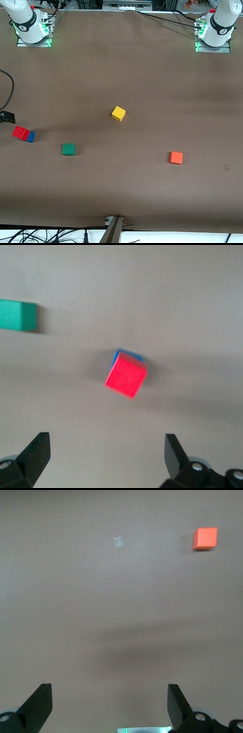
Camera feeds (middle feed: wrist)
Q1. Are my fingertips within 61 millimetres of the red block @ (126, 375)?
A1. Nope

Q2. Distance between end-effector fingertips and the green cube @ (15, 315)? Reply in plain English.
A2. My estimate: 271 millimetres.

